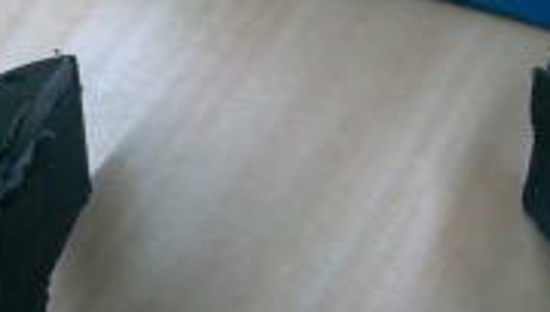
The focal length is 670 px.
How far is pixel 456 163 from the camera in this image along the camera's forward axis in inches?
4.18

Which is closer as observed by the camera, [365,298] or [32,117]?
[32,117]

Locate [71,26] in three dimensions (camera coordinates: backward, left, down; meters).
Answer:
(-0.114, 0.036, -0.023)

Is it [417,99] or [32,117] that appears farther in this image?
[417,99]

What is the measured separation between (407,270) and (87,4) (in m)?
0.071

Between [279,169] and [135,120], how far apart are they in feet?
0.081

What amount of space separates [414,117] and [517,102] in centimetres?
1.8

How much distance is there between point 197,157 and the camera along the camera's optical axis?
105 mm

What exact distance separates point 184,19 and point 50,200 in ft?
0.157

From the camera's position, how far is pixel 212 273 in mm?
99

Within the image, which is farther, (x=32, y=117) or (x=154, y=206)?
(x=154, y=206)

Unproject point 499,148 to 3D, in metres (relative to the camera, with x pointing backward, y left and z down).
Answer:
(-0.107, -0.036, -0.001)

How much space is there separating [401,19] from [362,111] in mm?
20

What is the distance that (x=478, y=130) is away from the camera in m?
0.108

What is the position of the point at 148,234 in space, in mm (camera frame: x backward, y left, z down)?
(-101, 19, 12)

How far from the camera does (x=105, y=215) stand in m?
0.101

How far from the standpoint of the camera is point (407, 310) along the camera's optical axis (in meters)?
0.097

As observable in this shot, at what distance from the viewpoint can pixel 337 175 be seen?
10.5 centimetres

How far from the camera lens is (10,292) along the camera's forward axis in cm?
6.9

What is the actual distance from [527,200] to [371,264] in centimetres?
2.6

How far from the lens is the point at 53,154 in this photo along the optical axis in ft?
0.258
